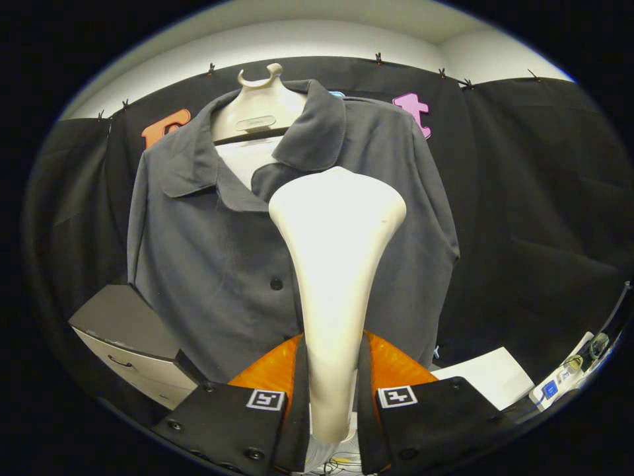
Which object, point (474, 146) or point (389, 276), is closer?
point (389, 276)

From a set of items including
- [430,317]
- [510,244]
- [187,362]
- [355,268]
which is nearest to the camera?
[355,268]

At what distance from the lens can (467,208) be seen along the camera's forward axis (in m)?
0.94

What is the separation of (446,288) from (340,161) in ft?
0.79

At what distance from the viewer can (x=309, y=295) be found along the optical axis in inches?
4.75

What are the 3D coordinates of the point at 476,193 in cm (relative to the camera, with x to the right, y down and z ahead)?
(84.5, -28.8, 90.7)

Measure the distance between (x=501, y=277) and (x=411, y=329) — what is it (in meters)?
0.92

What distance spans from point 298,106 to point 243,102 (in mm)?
83

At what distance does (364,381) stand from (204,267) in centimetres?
25.7

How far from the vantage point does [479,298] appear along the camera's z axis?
875 mm

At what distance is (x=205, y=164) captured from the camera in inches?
8.75

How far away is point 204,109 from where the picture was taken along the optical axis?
22.4cm

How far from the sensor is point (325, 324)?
0.11 m

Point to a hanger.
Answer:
(257, 108)

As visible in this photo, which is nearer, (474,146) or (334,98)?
(334,98)

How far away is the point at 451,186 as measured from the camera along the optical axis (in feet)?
3.06

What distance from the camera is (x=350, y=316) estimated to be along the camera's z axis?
113 mm

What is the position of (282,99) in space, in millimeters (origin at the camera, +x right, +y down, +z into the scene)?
(-52, -224, 243)
